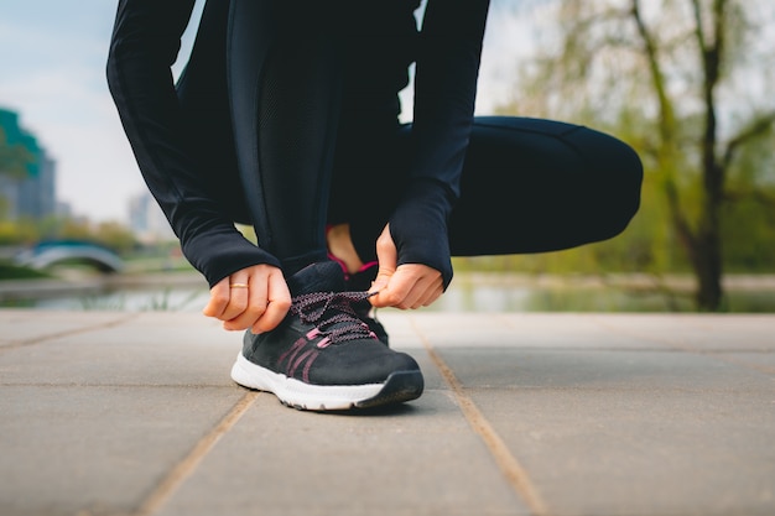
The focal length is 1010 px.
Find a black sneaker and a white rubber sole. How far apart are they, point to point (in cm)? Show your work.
Black sneaker: pixel (326, 352), depth ≈ 106.9 cm
White rubber sole: pixel (303, 390), depth ≈ 105.1 cm
Gap across the image ≈ 4.4 cm
Depth gap = 106.9 - 105.1 = 1.8 cm
Distance = √(gap across the image² + depth gap²) = √(4.4² + 1.8²) = 4.8 cm
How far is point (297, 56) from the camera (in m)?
1.118
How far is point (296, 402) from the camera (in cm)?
105.1
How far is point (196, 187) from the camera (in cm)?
113.1
